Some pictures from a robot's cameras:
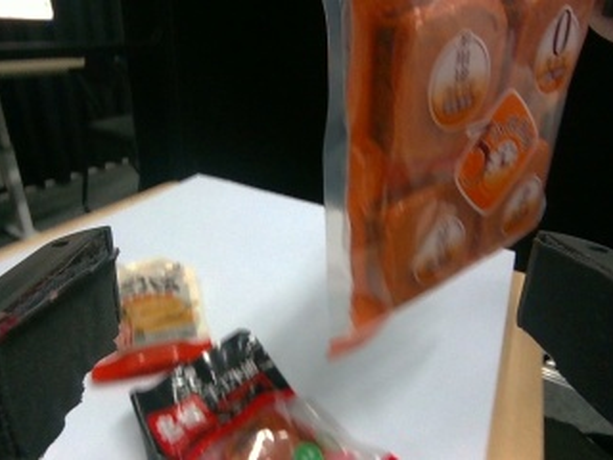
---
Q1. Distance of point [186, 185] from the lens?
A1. Approx. 68.0 centimeters

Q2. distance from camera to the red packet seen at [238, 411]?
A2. Approx. 27.4 centimeters

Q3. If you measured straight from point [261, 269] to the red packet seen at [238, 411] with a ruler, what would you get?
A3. Approx. 20.6 centimeters

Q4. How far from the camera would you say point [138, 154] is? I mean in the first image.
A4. Approx. 154.0 centimeters

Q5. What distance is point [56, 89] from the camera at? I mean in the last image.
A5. Approx. 209.7 centimeters

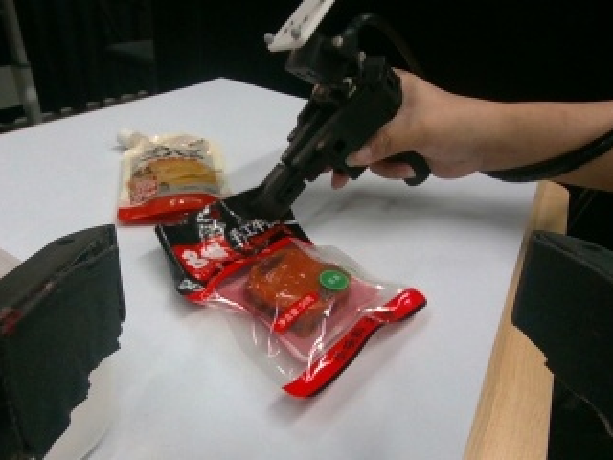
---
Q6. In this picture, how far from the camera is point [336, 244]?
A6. Approx. 32.2 centimeters

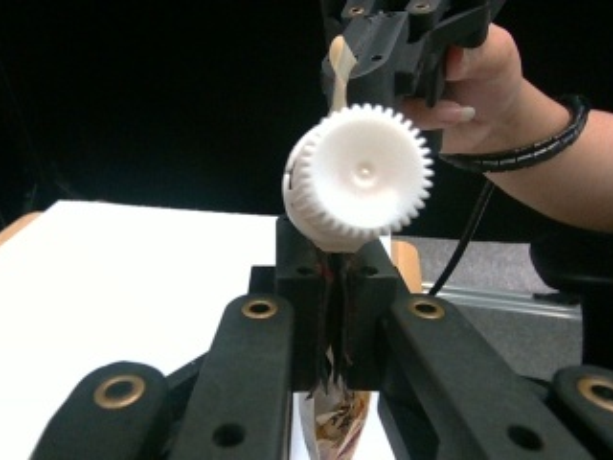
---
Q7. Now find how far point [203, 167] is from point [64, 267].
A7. Approx. 85.6 centimeters

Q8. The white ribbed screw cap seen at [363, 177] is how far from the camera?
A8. Approx. 7.1 centimeters

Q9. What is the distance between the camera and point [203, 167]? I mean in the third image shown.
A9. Approx. 130.2 centimeters

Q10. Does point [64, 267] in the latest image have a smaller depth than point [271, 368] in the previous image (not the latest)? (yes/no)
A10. No

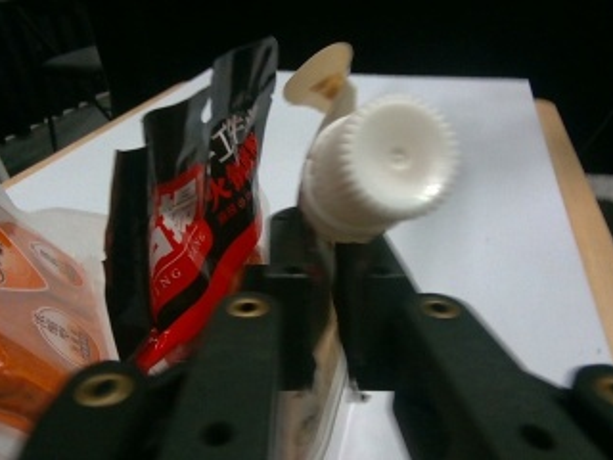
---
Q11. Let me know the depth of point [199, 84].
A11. Approx. 64.3 centimeters

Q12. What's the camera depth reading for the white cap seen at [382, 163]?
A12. Approx. 7.4 centimeters

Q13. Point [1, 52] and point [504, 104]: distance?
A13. Approx. 235.9 centimeters

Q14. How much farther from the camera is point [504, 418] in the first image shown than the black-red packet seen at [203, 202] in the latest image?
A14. 21.2 centimeters

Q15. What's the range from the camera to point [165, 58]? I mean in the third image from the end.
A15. Approx. 149.0 centimeters

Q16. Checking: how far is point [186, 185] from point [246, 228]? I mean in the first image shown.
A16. Approx. 18.8 centimeters

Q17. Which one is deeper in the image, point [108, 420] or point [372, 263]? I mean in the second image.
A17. Point [372, 263]

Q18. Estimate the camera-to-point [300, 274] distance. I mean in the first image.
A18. Approx. 46.0 centimeters

